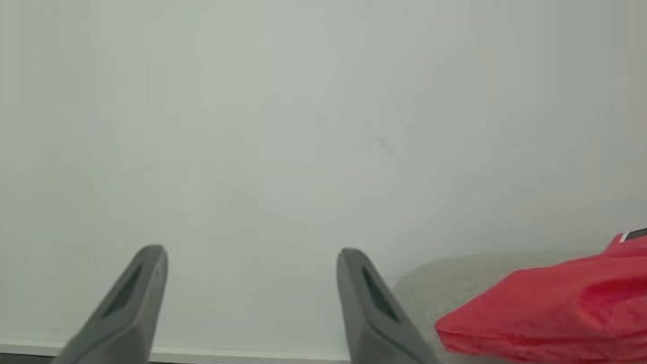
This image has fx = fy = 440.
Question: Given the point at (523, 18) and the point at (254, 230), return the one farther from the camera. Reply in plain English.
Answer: Out of the point at (523, 18) and the point at (254, 230), the one further from the camera is the point at (254, 230).

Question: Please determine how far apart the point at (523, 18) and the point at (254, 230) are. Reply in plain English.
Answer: In the real scene, the point at (523, 18) and the point at (254, 230) are separated by 42.6 cm, point to point.

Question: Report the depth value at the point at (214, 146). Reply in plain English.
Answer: Seen from the camera, the point at (214, 146) lies at a depth of 60.2 cm.

